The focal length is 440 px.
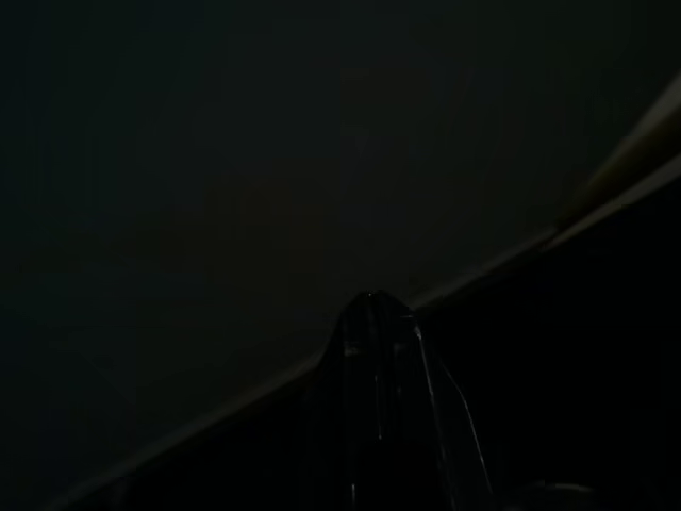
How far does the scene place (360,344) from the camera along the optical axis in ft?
0.286

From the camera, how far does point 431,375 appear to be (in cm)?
7.3

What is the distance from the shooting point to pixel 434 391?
0.071 m

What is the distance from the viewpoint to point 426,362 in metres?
0.075
